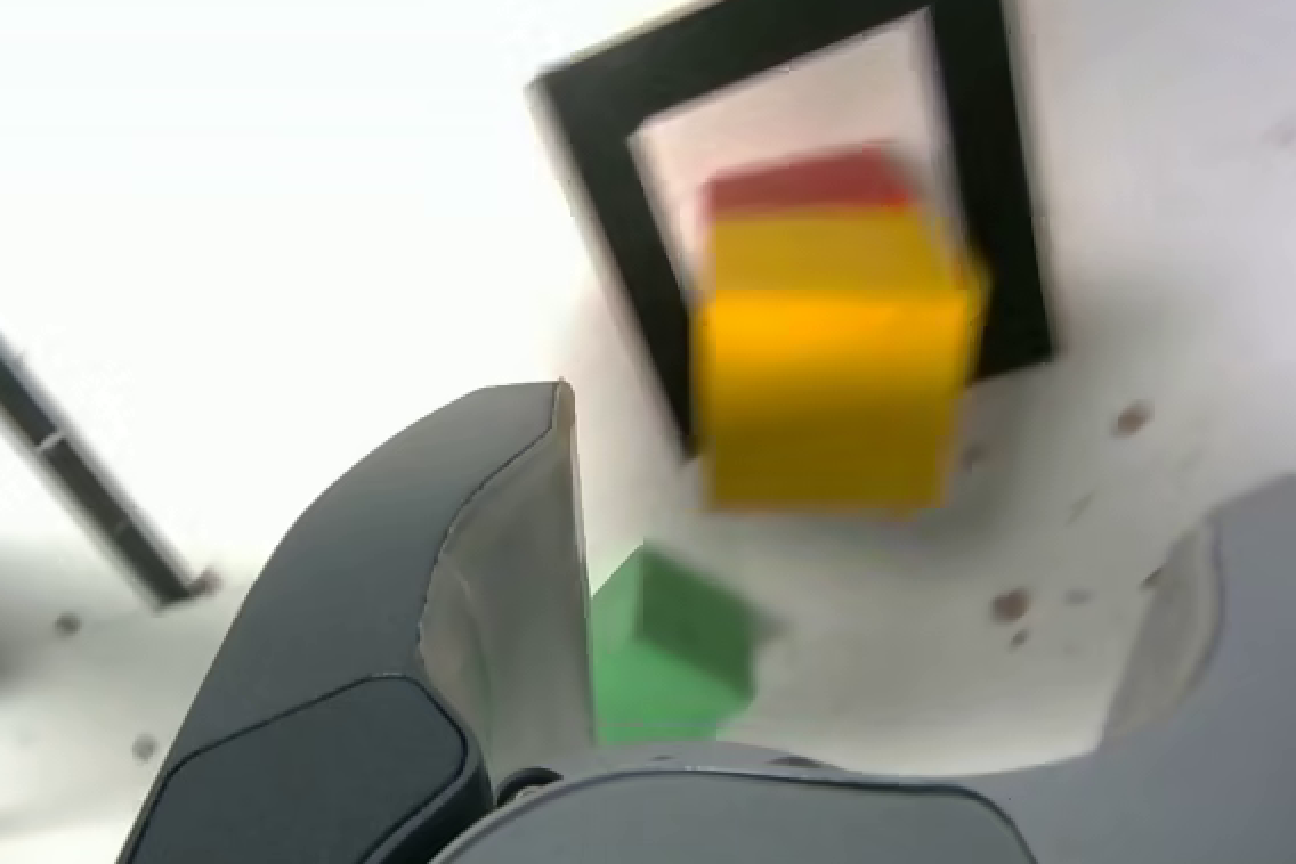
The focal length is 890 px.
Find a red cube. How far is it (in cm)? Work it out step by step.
Location: (811, 185)
Endpoints: (704, 189), (907, 174)
Span in the image = √((907 − 704)² + (189 − 174)²) = 204 px
True span ≈ 4.3 cm
Depth = focal length × true span / span in the image = 890 × 4.3 / 204 = 18.8 cm
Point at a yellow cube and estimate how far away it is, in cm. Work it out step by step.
Location: (838, 372)
Endpoints: (694, 356), (973, 356)
Span in the image = 973 − 694 = 279 px
True span ≈ 4.2 cm
Depth = focal length × true span / span in the image = 890 × 4.2 / 279 = 13.4 cm
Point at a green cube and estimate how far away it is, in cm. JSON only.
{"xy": [667, 641], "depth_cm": 23.7}
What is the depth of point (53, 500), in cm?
28.4
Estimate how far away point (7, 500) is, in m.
0.29
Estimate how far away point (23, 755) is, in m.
0.37
